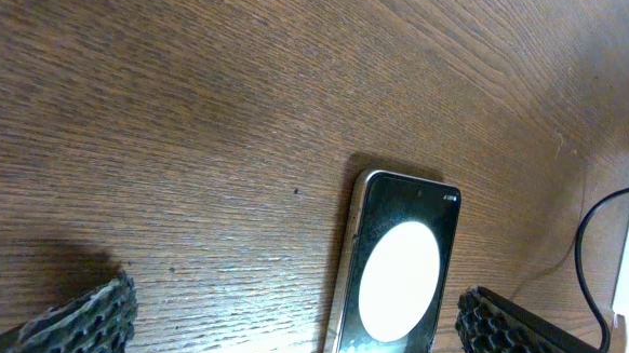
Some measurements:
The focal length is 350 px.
Question: Distance between the point at (614, 189) and the phone located at (400, 267) please
Options: 103 centimetres | 37 centimetres | 52 centimetres | 73 centimetres
Answer: 37 centimetres

Question: Kindly provide the distance between the point at (346, 172) and the point at (54, 207).
Options: 10 centimetres | 7 centimetres
Answer: 10 centimetres

Question: Which is closer to the camera if you compare the point at (54, 207) and the phone located at (400, 267)?
Options: the point at (54, 207) | the phone located at (400, 267)
Answer: the point at (54, 207)

Question: The point at (280, 281) — depth?
Options: 13 centimetres | 9 centimetres
Answer: 13 centimetres

Question: From the camera, how far is the point at (614, 189)?
Options: 27 centimetres | 14 centimetres | 39 centimetres | 19 centimetres
Answer: 39 centimetres

